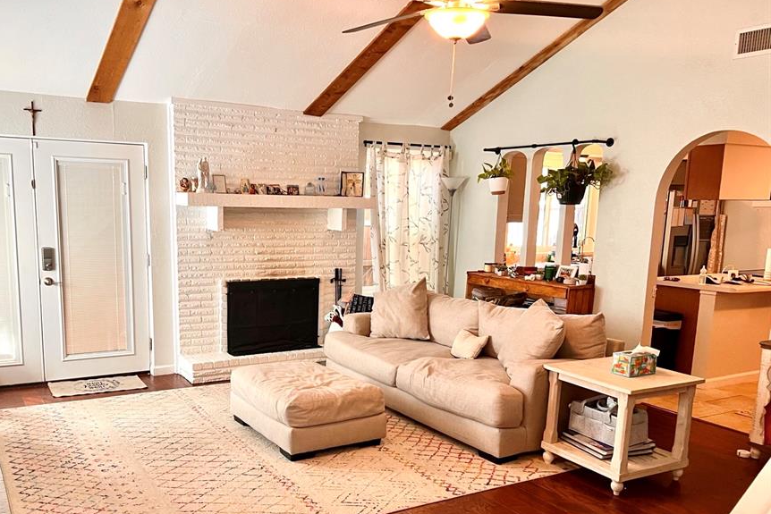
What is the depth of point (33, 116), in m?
5.465
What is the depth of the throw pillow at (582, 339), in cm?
432.4
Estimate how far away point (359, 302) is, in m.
6.488
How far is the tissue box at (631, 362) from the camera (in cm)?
383.3
